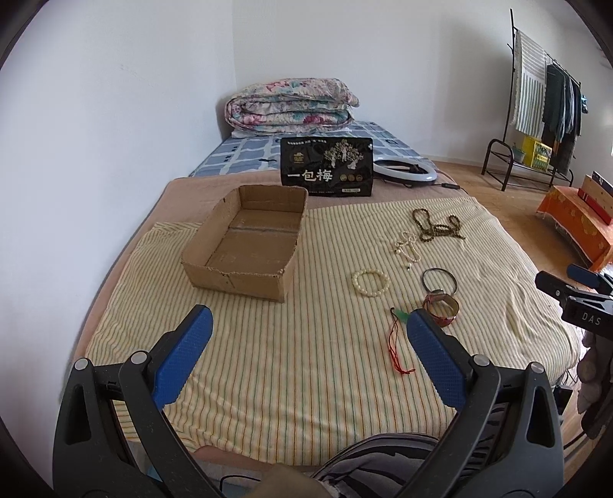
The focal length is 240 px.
To bring the black printed package over to the cardboard box seen at (x=243, y=248), does the robot need to move it down or up in the image?

down

Would you say the cardboard box seen at (x=243, y=248) is wider than 230 mm?

nope

